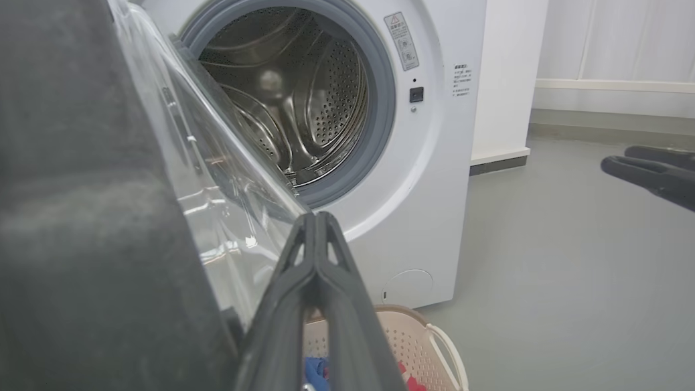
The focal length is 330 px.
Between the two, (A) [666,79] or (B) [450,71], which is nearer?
(B) [450,71]

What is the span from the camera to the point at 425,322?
1.757 feet

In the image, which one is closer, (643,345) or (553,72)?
(643,345)

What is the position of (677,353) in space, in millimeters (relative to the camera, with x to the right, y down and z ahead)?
(614, 293, 611)

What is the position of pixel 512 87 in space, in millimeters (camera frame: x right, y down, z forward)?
(585, -385, 1212)

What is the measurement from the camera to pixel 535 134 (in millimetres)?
1633

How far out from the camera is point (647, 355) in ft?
2.017

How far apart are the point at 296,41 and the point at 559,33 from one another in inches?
52.87

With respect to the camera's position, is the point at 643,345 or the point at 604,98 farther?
the point at 604,98

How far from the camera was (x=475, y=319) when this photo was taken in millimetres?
723

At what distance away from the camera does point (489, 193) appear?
1205mm

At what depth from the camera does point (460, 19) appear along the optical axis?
0.475 meters

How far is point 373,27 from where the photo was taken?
0.472 m

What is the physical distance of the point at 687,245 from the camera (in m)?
0.868

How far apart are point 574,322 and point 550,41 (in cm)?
134.8

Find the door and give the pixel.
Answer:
(42, 239)

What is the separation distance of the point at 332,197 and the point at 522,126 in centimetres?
104.4

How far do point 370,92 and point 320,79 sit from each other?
34.9 cm
